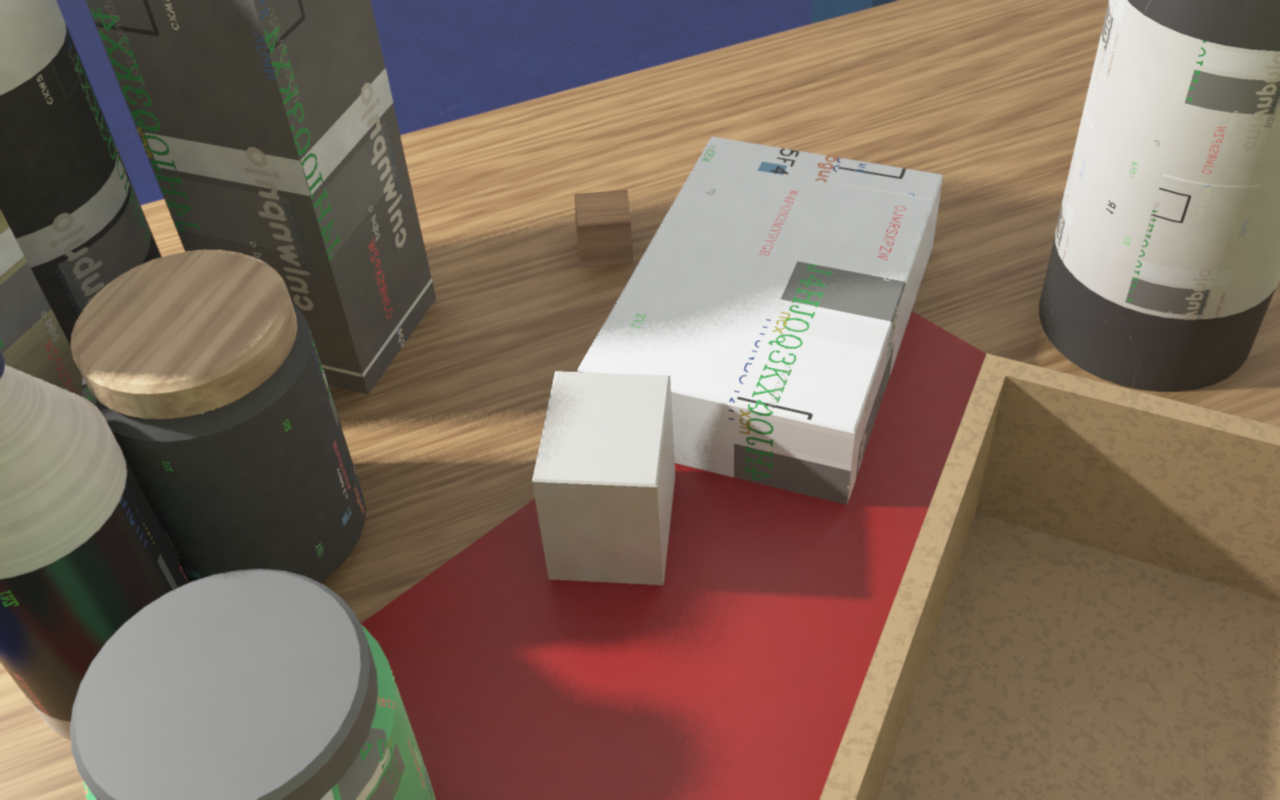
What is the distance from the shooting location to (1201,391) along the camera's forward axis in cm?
51.1

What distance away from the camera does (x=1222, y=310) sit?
48.1cm

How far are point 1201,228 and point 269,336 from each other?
32.8 centimetres

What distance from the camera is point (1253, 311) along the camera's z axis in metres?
0.490

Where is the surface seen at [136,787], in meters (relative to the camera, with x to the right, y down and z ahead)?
(-0.123, 0.094, 0.305)

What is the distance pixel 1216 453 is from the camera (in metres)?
0.403

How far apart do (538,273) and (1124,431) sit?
279 mm

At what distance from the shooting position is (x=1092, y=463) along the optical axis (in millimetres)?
428

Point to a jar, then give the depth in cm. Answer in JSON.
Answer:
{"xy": [223, 414], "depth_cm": 39.2}

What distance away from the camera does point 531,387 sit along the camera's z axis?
0.533m

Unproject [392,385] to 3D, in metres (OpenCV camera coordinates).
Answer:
(-0.106, -0.006, 0.538)

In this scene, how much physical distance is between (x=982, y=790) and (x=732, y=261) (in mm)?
230

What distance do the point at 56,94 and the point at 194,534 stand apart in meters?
0.164

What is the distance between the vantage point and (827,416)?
455mm

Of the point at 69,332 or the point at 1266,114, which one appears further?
the point at 69,332

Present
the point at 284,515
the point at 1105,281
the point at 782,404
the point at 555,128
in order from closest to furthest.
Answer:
the point at 284,515 < the point at 782,404 < the point at 1105,281 < the point at 555,128

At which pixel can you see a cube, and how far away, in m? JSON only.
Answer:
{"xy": [603, 228], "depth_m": 0.571}

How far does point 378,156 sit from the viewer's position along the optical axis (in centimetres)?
50.0
